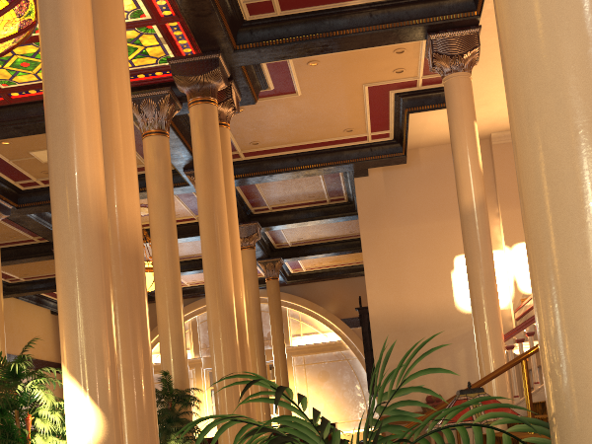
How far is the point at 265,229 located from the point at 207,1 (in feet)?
34.2

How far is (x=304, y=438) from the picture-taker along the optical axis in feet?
6.55

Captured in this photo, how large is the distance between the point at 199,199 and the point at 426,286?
6648 millimetres

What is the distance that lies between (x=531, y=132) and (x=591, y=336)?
48cm

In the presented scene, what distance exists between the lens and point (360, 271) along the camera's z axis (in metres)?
26.8

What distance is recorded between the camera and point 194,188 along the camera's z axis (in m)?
16.2

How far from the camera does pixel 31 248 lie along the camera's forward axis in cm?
2000

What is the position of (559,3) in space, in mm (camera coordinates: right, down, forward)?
(570, -471, 1924)

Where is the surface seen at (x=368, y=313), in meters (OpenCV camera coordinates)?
(1.39, 1.71, 15.99)

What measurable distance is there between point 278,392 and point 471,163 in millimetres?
9171

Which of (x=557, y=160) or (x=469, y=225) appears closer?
(x=557, y=160)

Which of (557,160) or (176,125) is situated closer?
(557,160)

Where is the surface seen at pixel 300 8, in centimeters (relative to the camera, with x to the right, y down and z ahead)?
(3, -251, 1065)

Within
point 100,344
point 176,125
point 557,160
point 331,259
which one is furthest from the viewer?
point 331,259

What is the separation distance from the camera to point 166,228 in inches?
449

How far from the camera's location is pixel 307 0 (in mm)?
10480

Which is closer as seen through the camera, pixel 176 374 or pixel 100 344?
pixel 100 344

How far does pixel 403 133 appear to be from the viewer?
48.9 ft

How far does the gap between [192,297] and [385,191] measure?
12441mm

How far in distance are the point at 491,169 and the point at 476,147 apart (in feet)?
19.2

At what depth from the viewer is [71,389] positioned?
533 cm

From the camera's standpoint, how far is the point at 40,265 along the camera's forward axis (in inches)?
876

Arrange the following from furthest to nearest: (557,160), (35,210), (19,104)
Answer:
(35,210) → (19,104) → (557,160)
